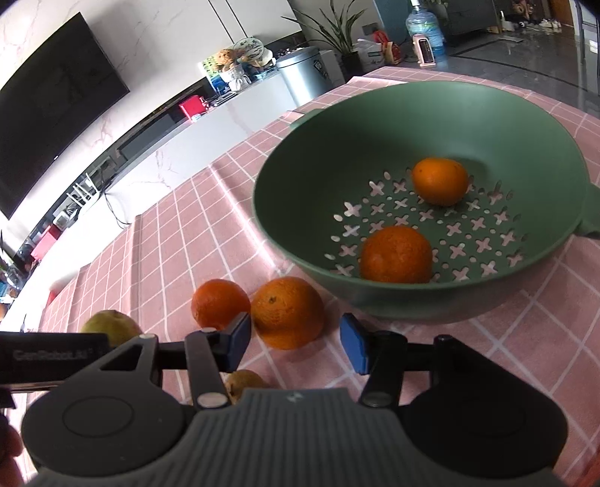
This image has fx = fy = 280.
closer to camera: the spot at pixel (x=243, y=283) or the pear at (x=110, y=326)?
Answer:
the pear at (x=110, y=326)
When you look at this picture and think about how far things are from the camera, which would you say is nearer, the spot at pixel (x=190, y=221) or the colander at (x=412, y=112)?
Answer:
the colander at (x=412, y=112)
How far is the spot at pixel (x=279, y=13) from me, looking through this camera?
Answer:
134.5 centimeters
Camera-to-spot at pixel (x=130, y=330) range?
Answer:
15.6 centimeters
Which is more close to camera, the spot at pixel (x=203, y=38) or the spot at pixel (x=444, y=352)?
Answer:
the spot at pixel (x=444, y=352)
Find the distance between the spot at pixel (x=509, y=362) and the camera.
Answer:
11.0 centimeters
